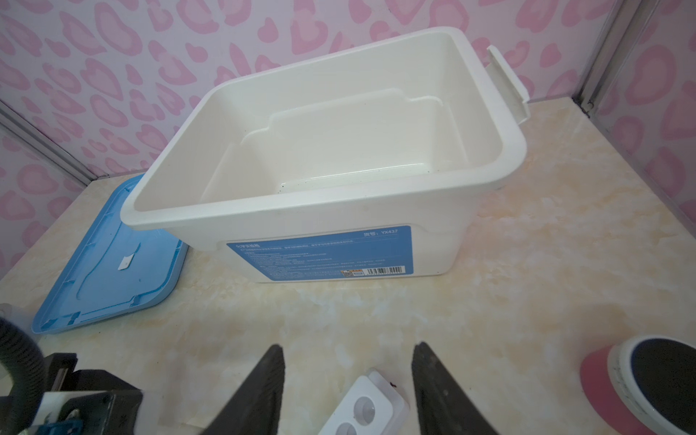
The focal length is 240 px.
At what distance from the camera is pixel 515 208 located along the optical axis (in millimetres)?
319

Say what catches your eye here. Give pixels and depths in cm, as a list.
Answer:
- white holed rack [363,410]: 19.6 cm

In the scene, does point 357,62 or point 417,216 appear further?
point 357,62

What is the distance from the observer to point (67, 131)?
59.6 centimetres

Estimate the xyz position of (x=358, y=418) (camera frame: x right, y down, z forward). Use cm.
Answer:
(1.0, 14.8, 19.3)

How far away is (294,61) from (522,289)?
0.476 metres

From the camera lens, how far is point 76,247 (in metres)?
0.504

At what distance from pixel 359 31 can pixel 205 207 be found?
1.231 ft

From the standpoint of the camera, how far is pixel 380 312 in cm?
28.4

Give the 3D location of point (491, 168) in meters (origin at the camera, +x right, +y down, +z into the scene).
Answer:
(0.087, -0.028, 0.145)

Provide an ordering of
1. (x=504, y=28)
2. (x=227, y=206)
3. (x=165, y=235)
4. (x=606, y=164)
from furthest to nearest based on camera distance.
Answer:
(x=165, y=235) → (x=504, y=28) → (x=606, y=164) → (x=227, y=206)

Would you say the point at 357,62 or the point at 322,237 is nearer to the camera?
the point at 322,237

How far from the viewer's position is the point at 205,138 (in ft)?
1.009

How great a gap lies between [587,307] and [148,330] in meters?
0.533

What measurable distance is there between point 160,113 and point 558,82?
797mm

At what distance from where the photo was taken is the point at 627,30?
1.145 ft

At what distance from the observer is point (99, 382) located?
7.86 inches

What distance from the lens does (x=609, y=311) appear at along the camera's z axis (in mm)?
234
